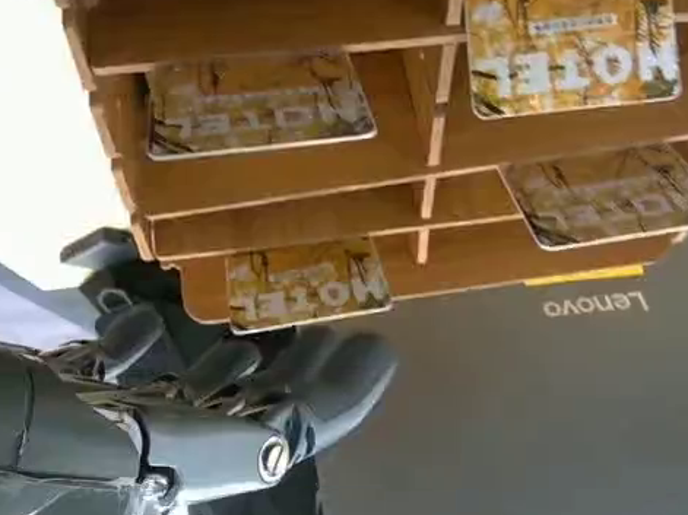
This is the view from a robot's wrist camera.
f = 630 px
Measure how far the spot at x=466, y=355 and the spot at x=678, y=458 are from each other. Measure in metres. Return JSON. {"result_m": 0.118}
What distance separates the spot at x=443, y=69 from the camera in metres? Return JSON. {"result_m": 0.188}
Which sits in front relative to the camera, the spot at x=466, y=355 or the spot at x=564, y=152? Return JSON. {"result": "spot at x=564, y=152"}
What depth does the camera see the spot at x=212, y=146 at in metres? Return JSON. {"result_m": 0.148}
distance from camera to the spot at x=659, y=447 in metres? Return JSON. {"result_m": 0.375}
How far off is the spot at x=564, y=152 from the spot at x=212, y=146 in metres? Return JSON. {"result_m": 0.127}
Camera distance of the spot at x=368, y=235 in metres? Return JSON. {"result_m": 0.238}
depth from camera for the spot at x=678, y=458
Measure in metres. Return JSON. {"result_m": 0.374}
